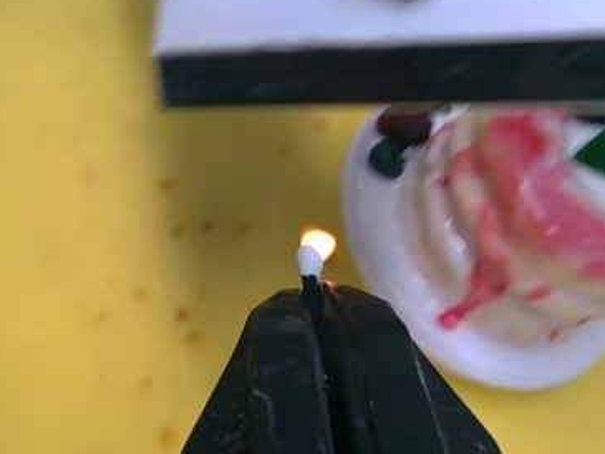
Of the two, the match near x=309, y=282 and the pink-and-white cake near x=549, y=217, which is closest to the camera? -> The match.
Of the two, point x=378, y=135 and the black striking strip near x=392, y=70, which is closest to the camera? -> The black striking strip near x=392, y=70.
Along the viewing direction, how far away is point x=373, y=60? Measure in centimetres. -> 11.0 centimetres.
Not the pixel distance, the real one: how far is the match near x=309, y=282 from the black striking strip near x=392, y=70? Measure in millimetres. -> 38 millimetres.
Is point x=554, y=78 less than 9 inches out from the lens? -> Yes.
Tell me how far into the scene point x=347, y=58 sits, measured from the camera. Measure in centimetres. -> 11.0 centimetres.
